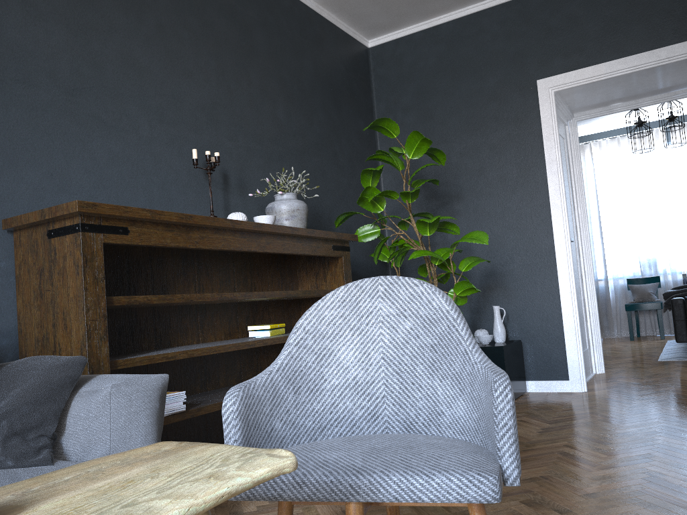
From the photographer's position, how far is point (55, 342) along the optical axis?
2116 mm

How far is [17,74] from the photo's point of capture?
2366 millimetres

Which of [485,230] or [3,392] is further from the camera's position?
[485,230]

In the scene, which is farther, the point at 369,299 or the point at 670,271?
the point at 670,271

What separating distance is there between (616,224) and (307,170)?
19.1 feet

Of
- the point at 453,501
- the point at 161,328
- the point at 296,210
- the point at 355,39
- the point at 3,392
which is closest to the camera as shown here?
the point at 453,501

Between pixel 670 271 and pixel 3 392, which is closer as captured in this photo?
pixel 3 392

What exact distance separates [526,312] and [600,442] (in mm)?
1694

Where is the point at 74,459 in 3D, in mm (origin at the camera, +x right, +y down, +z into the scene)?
(-702, 500, 1549)

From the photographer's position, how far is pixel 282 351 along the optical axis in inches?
60.1

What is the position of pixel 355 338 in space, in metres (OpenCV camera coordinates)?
(0.03, 0.19, 1.57)

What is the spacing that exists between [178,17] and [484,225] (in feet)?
8.64

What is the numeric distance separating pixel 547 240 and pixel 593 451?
6.61 ft

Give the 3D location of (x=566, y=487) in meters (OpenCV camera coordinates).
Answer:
(0.83, 0.82, 2.21)

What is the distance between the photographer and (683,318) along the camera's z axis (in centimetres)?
540

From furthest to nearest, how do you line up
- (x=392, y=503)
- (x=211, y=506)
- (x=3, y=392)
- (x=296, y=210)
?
1. (x=296, y=210)
2. (x=3, y=392)
3. (x=392, y=503)
4. (x=211, y=506)

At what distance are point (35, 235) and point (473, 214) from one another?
10.7 feet

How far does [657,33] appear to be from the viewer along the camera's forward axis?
400 centimetres

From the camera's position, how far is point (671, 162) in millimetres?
8328

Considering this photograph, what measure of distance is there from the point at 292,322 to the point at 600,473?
1952mm

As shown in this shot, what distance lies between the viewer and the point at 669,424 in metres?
3.03

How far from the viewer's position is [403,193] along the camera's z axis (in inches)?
145

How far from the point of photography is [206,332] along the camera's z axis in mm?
3045
